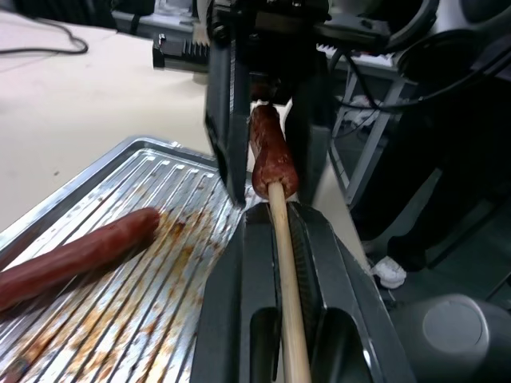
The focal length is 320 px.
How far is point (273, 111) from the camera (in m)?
0.148
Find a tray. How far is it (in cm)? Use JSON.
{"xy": [120, 323], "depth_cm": 14.1}
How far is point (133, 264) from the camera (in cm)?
16.9
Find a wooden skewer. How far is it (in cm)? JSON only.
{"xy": [291, 358], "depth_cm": 6.1}
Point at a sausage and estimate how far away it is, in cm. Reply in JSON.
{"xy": [98, 247], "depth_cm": 15.5}
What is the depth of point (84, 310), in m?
0.143
